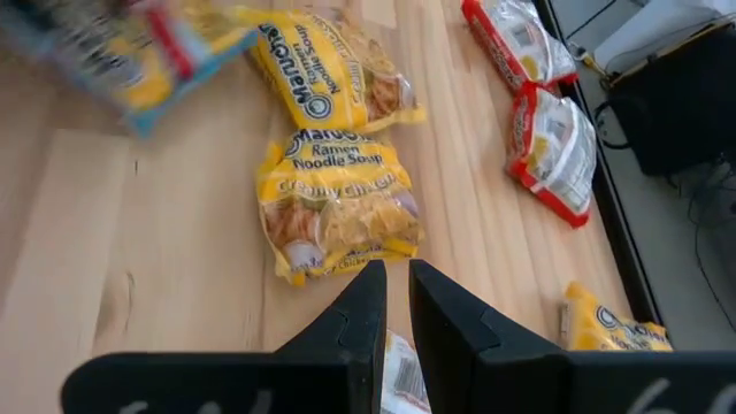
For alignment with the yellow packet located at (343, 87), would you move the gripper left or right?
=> Left
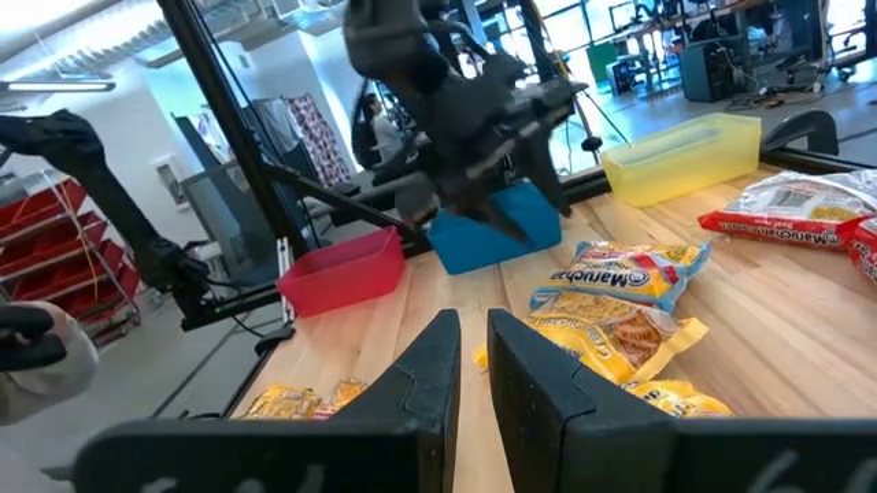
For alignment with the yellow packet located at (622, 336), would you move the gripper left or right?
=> Right
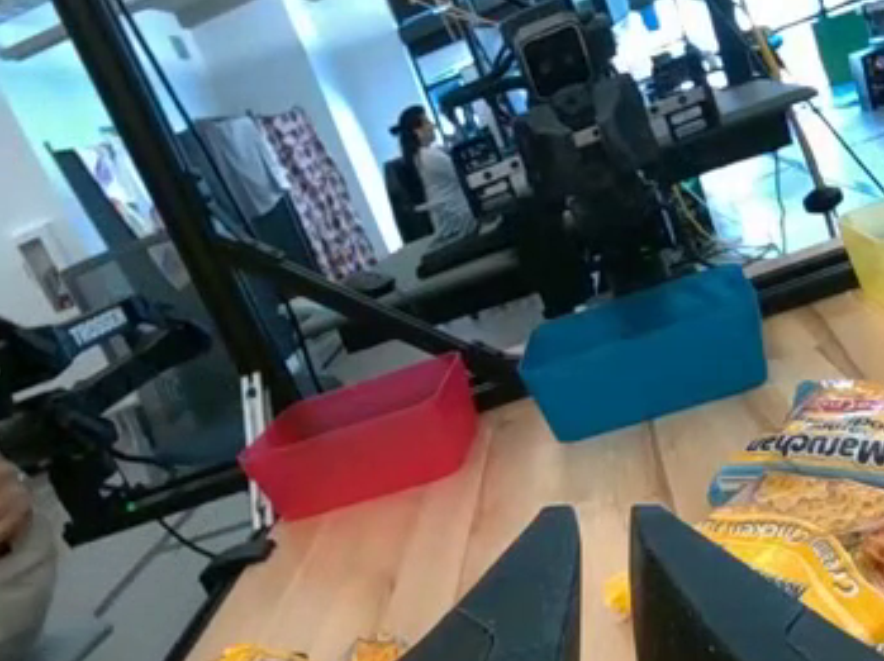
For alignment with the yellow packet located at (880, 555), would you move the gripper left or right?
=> Right
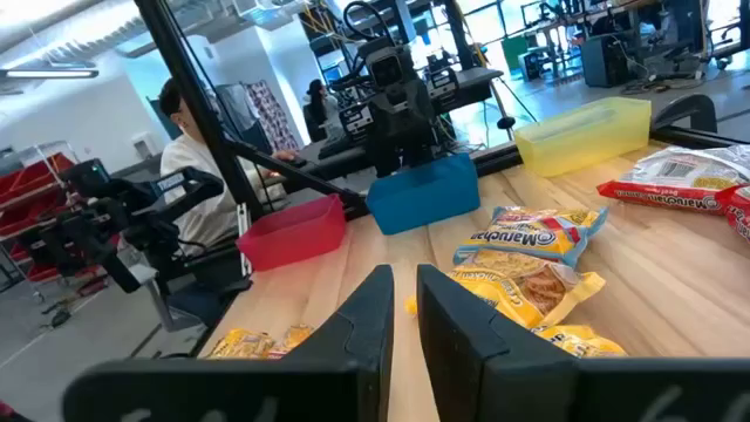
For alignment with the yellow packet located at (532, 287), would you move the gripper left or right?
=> Right
